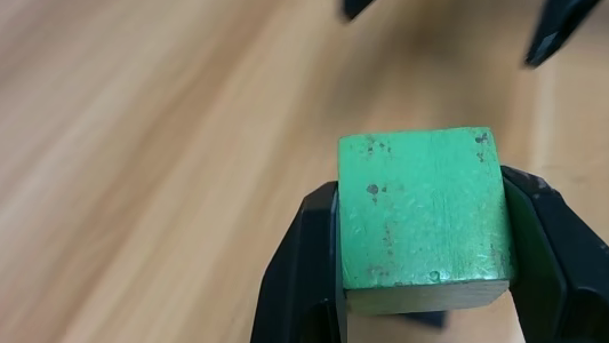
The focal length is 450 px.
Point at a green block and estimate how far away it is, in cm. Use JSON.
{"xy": [423, 216], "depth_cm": 10.7}
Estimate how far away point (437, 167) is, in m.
0.113
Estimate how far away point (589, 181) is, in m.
0.218
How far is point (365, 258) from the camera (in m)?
0.103
